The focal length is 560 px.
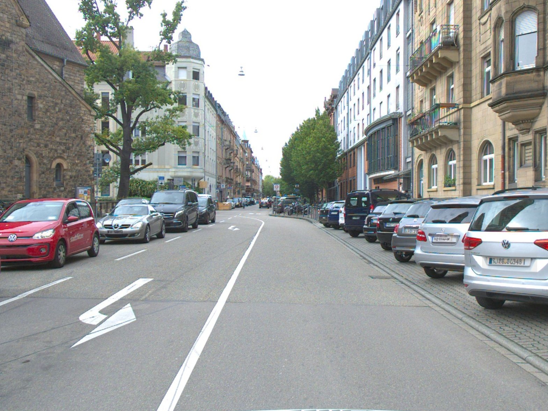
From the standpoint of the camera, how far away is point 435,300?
29.5ft

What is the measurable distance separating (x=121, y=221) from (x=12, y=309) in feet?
37.7

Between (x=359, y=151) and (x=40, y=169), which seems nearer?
(x=40, y=169)

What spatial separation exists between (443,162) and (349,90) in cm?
4489

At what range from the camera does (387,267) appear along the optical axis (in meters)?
13.2

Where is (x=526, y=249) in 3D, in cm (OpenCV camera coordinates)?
(300, 50, 655)

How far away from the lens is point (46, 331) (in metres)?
6.62

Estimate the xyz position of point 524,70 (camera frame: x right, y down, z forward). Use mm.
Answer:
(8755, -4487, 19235)

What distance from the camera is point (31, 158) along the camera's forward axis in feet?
113

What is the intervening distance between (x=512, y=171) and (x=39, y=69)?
27.8m

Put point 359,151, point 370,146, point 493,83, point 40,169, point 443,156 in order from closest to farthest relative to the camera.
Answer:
point 493,83 < point 443,156 < point 40,169 < point 370,146 < point 359,151

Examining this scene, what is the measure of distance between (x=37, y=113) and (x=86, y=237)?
23687 millimetres

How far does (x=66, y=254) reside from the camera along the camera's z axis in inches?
499

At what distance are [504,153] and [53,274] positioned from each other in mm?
17791

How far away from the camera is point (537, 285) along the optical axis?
6389mm

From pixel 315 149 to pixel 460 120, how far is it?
131ft

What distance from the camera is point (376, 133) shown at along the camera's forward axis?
46.8 metres

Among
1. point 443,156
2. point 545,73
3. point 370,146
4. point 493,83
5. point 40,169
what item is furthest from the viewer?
point 370,146

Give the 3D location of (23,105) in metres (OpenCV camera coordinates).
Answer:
(-14.13, -5.37, 32.58)

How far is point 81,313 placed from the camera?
25.2ft

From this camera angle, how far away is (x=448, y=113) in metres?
28.4

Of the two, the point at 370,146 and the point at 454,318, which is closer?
the point at 454,318

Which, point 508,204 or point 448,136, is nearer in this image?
point 508,204
